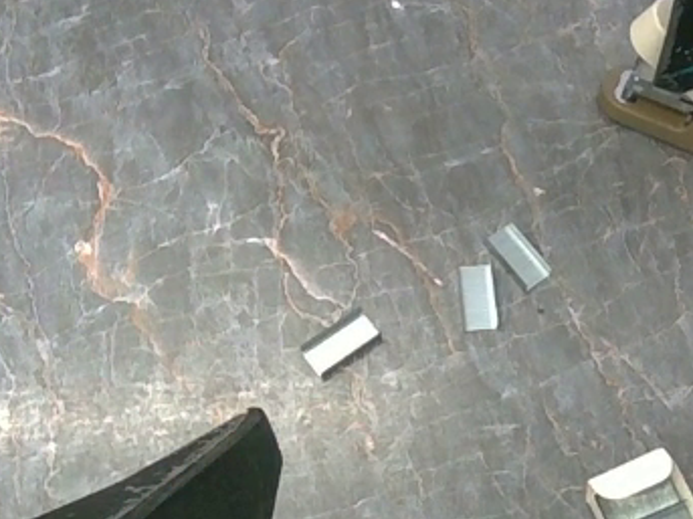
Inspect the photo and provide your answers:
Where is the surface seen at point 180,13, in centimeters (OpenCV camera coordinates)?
(-6.4, -9.9, 38.5)

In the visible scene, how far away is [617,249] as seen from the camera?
33.0cm

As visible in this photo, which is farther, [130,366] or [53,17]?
[53,17]

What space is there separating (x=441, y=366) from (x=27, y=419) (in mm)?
139

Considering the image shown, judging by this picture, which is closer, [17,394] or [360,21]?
[17,394]

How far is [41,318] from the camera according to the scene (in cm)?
32.9

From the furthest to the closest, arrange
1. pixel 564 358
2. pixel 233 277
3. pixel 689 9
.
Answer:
pixel 233 277
pixel 564 358
pixel 689 9

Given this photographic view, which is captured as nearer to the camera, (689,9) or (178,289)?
(689,9)

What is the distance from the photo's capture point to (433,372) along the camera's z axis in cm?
31.2

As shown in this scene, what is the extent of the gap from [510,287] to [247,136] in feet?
0.389

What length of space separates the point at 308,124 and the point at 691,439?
0.192 metres

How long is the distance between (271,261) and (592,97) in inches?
5.86

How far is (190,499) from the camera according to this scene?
0.115 metres

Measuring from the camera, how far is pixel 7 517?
299 mm

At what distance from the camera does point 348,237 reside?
13.28 inches

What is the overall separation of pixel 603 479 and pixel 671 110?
0.155m

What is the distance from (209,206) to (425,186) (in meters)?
0.081

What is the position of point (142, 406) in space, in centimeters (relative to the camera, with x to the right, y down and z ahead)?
(-6.7, 5.1, 31.3)

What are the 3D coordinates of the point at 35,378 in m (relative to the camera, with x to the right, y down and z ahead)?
(-0.103, 0.041, 0.320)

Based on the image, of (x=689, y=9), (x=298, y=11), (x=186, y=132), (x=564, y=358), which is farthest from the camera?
(x=298, y=11)

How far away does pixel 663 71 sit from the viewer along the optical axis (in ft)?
1.036

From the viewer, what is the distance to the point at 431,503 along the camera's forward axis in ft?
0.958

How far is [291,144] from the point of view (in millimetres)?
356
